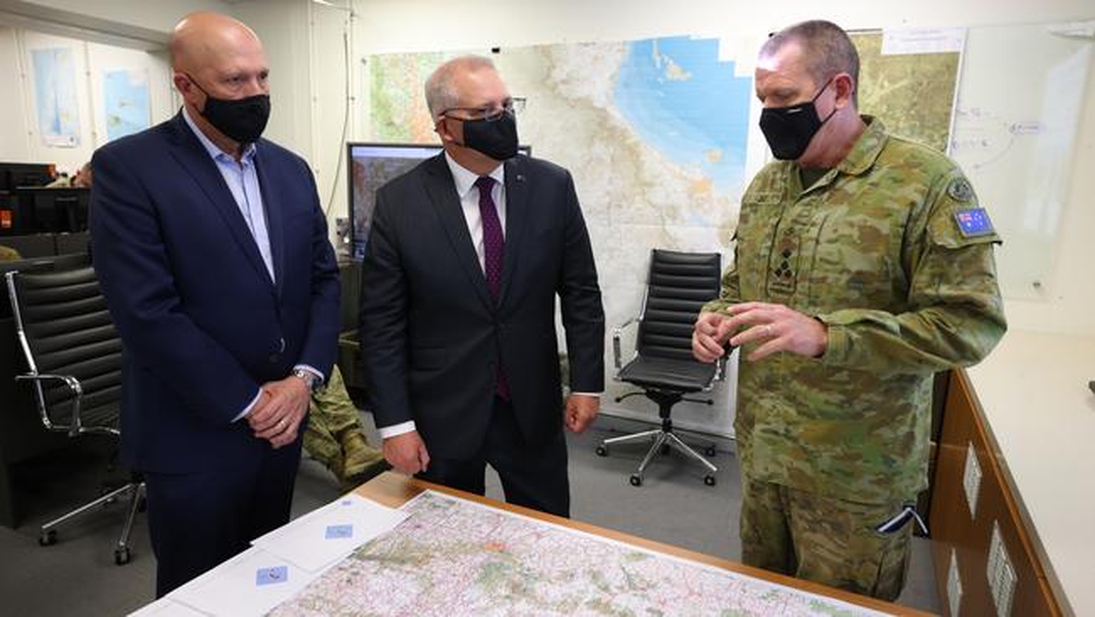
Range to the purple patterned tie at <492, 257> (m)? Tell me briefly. I'd estimate 1.76 meters.
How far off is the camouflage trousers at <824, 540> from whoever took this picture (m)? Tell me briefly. The depth is 1.47 meters.
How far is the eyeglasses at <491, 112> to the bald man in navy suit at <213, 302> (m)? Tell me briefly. Straight line: 0.67 meters.
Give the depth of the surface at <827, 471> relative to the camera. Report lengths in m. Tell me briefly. That's 1.46 meters.
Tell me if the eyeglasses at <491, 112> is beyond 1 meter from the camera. yes
